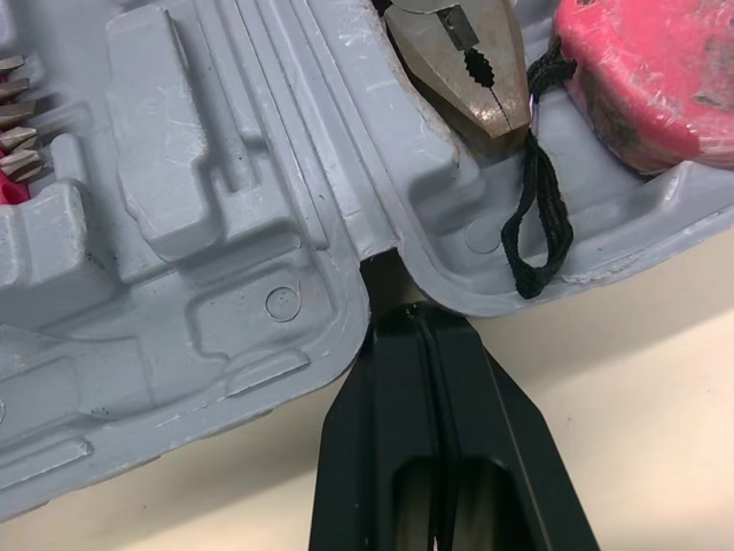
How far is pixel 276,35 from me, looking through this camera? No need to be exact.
Looks like 0.10m.
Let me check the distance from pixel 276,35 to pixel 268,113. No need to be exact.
Roughly 0.02m in a straight line.
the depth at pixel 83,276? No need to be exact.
Estimated at 0.10m.
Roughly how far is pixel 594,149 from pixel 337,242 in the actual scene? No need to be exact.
My estimate is 0.06m.
